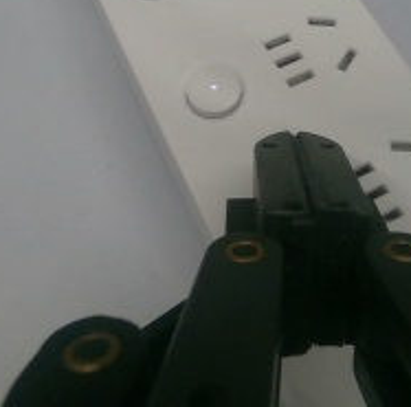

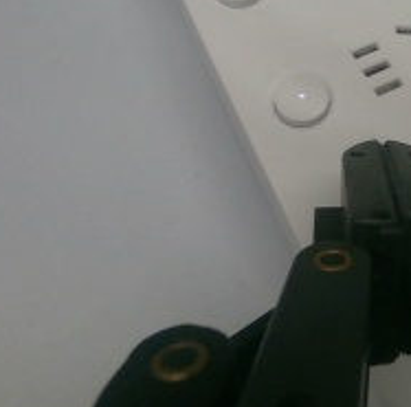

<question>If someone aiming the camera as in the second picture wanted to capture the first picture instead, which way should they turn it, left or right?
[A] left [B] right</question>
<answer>B</answer>
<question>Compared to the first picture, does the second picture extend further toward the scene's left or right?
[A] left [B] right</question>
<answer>A</answer>
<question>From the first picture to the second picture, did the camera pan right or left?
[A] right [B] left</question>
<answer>B</answer>
